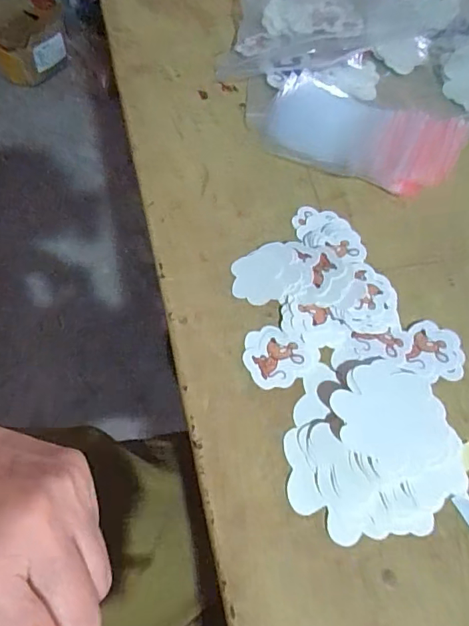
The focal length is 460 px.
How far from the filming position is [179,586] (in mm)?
349

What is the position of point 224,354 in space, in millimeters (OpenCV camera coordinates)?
(-7, 25, 292)

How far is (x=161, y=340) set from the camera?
113.1 cm

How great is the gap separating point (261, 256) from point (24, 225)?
1.167 meters

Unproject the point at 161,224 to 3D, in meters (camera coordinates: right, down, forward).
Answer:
(-0.054, -0.065, 0.335)

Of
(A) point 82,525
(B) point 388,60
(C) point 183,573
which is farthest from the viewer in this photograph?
(B) point 388,60

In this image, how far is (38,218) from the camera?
1.306 metres

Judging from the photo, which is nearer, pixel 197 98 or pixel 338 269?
pixel 338 269

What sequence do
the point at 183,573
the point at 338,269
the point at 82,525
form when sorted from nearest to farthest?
1. the point at 82,525
2. the point at 338,269
3. the point at 183,573

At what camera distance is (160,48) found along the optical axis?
46.0cm

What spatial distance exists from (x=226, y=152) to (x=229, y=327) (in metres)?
0.163

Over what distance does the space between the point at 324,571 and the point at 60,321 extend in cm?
104.0

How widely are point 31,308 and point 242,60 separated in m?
0.921

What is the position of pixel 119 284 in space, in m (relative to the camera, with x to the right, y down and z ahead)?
(-0.302, -0.077, 1.197)

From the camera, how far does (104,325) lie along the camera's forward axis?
3.789ft

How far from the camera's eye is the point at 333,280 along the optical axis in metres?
0.309

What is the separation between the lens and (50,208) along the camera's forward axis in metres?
1.321

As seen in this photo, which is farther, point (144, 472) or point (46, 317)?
point (46, 317)

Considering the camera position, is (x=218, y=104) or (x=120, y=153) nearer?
(x=218, y=104)

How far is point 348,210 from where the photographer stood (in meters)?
0.360

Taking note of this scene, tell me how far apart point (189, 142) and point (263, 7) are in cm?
19.3

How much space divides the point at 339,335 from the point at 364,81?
26.9 cm

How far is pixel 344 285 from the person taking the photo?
30.6 cm
